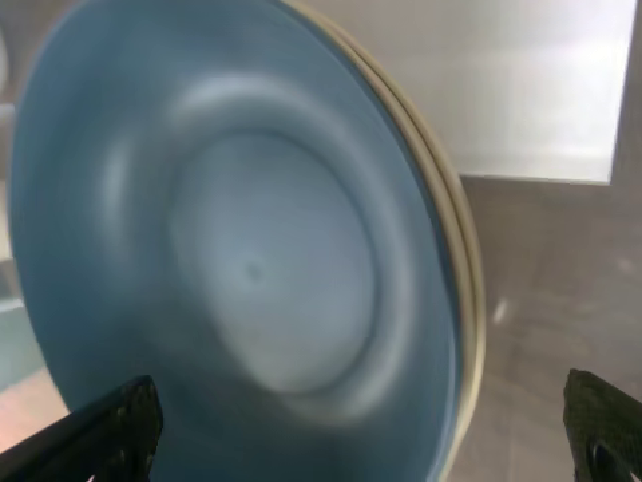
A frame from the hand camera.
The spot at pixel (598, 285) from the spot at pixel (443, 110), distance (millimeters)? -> 81 millimeters
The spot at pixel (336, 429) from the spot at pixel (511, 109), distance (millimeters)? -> 138 millimeters
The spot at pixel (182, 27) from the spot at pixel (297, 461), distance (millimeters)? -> 171 millimeters
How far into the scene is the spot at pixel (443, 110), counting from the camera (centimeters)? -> 15.5 centimeters
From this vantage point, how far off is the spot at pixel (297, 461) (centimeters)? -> 17.9 centimeters
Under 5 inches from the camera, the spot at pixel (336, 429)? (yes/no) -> no
